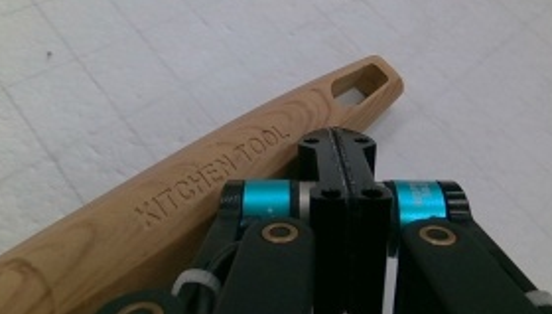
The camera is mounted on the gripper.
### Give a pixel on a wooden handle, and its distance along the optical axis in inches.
(170, 210), 3.3 inches

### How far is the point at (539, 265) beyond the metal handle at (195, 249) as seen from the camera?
This image doesn't seem to have a metal handle in it.

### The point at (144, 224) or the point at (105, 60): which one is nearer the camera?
the point at (144, 224)

